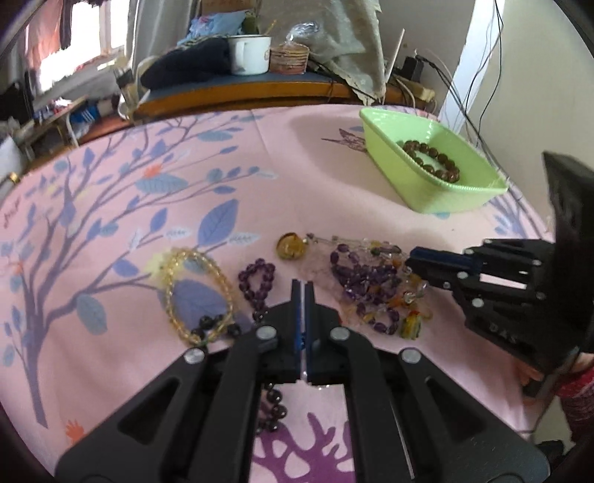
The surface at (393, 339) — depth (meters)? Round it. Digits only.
0.13
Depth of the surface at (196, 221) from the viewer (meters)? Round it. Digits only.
0.18
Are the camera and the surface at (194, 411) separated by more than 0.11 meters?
no
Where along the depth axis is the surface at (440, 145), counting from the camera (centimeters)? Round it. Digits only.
29
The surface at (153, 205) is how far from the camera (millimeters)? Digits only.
181
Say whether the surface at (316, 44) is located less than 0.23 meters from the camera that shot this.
no
